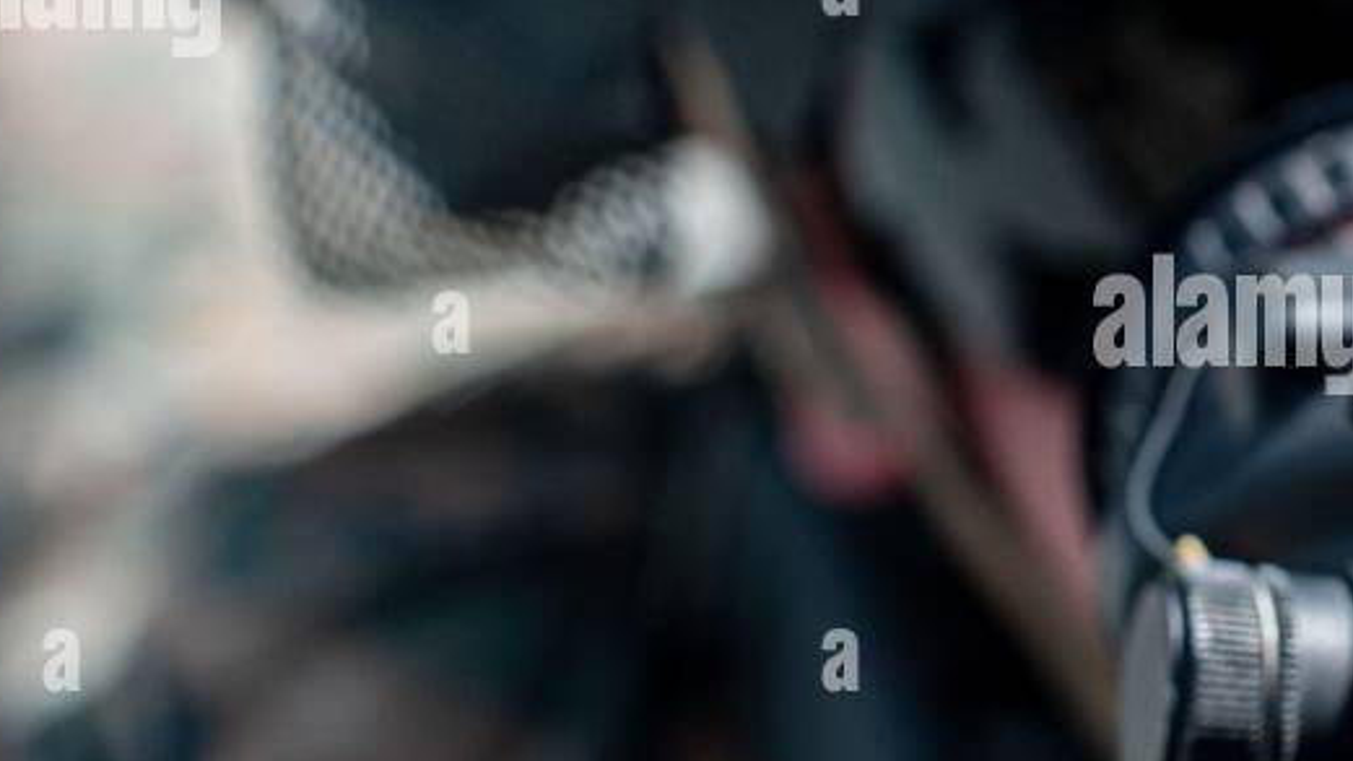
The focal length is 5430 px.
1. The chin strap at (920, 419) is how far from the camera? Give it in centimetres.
58.5
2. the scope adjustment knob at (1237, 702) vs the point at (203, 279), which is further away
point at (203, 279)
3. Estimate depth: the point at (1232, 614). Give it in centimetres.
40.4
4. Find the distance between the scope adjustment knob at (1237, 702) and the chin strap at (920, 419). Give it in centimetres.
18.7
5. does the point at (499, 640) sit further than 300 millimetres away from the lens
yes
